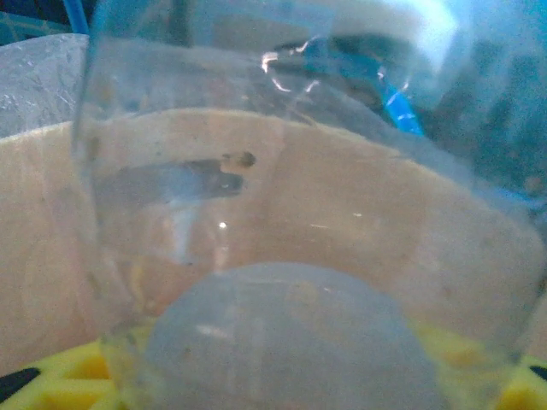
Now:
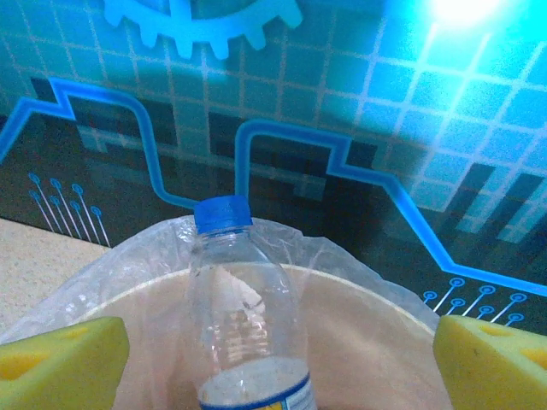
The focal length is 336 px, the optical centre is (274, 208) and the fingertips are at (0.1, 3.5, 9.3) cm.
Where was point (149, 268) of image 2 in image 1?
[44, 102]
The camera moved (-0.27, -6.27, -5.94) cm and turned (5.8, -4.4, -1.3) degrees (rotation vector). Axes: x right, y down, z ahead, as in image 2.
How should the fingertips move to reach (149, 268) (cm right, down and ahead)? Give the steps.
Match in image 1: (44, 102)
Lens distortion: small
With the camera's turn undone = (44, 102) rotated by (-5.8, 4.4, 1.3) degrees = (87, 138)
Disparity in y = 138 - 268 = -130 px
Pixels from centre = 138 - 208 = -70 px
Depth = (focal length * move down - pixels from centre * move ahead) / disparity = (336 * (-6.27) - (-70) * (-5.94)) / (-130) = (-2106.72 - 415.8) / (-130) = -2522.52 / (-130) = 19.4 cm
Right of the camera = (x - centre x) * depth / focal length = (149 - 274) * 19.4 / 336 = -7.2 cm
Down from the camera = (y - centre y) * depth / focal length = (268 - 208) * 19.4 / 336 = 3.5 cm
Offset = (right, down, depth) - fingertips = (-7.2, 3.5, 19.4) - (0.1, 3.5, 9.3) = (-7.3, 0.0, 10.1) cm
Between the fingers? no
